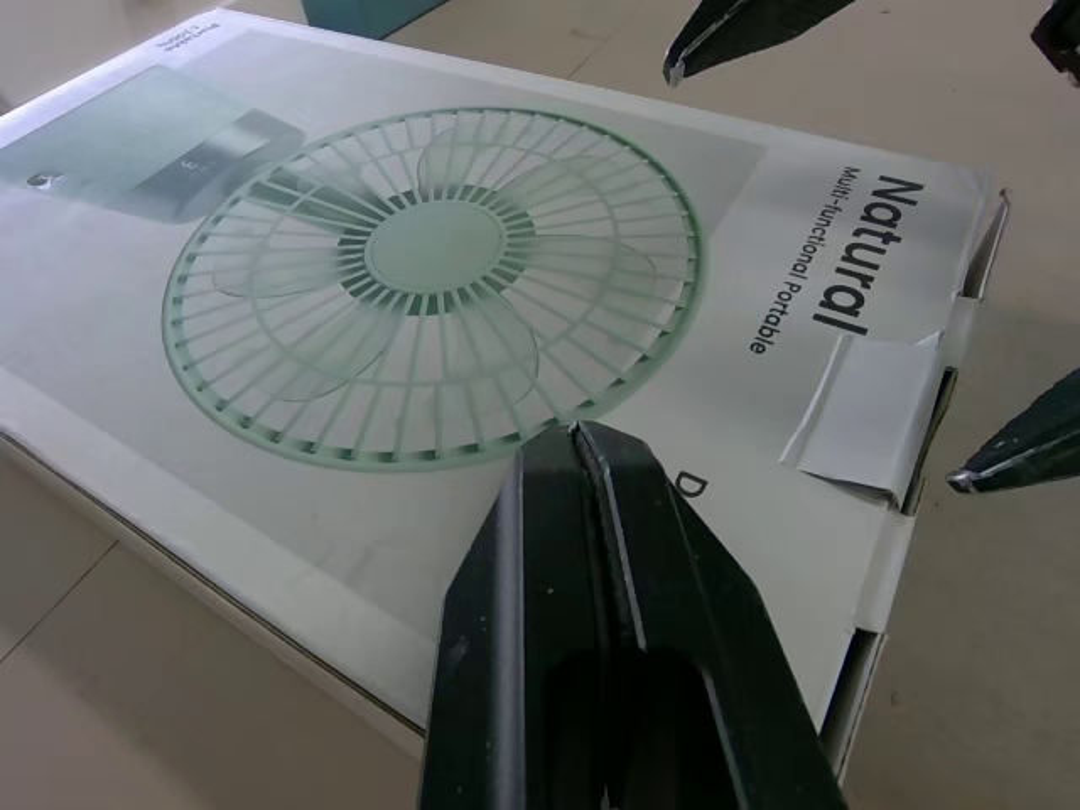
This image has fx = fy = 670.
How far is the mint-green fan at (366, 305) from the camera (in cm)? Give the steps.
Real span: about 10.3 cm
Endpoints: (170, 355), (693, 224)
Apparent span = sqrt((693 - 170)^2 + (355 - 224)^2) = 539 px
Distance = focal length * real span / apparent span = 670 * 10.3 / 539 = 12.8 cm
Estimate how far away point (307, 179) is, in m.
0.151
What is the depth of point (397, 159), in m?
0.155
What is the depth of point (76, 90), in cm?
18.6
